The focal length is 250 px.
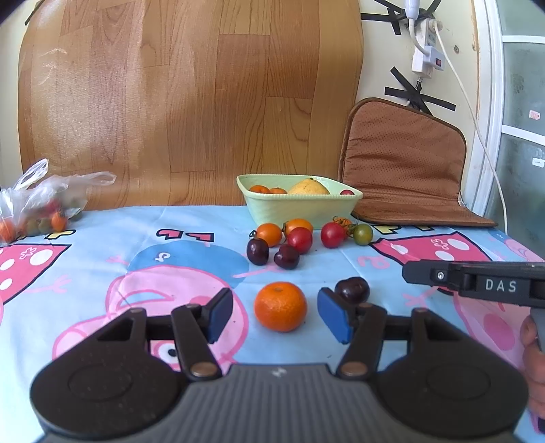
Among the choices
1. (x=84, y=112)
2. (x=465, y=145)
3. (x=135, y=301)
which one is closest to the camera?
(x=135, y=301)

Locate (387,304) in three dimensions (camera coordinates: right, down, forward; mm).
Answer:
(96, 62, 204)

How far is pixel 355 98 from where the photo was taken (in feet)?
1.418

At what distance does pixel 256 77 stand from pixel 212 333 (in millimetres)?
419

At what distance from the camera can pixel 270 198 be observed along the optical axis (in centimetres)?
30.3

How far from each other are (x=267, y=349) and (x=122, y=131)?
453 millimetres

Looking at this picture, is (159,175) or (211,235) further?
(159,175)

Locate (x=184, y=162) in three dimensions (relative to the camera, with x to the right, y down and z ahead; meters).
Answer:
(-0.177, -0.135, 0.440)

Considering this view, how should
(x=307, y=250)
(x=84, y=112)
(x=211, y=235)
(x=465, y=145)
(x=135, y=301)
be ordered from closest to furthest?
(x=135, y=301), (x=307, y=250), (x=211, y=235), (x=84, y=112), (x=465, y=145)

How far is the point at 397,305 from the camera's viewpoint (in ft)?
0.666

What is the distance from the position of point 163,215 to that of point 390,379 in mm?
380

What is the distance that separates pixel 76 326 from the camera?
5.69 inches

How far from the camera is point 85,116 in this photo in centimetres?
34.7

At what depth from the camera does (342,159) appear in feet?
1.584

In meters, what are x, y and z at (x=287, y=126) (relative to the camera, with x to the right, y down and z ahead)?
(0.016, -0.201, 0.443)

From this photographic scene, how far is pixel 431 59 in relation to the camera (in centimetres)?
35.0

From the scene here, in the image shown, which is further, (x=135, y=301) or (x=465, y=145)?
(x=465, y=145)

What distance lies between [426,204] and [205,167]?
476 millimetres

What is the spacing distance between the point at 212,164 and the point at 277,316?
14.54 inches

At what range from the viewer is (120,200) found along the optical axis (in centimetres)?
40.9

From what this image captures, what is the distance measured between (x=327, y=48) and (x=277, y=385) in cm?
48.7

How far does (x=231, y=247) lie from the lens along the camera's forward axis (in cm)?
28.7
